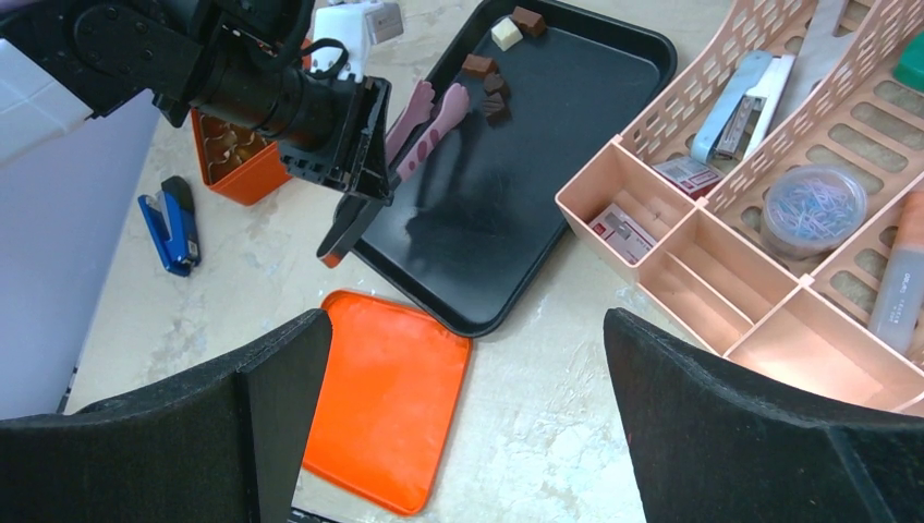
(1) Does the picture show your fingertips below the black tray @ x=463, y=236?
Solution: yes
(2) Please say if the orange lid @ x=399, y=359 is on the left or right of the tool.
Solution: left
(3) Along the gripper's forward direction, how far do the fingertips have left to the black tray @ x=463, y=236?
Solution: 9.9 in
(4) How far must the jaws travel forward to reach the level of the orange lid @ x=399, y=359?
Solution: 5.8 in
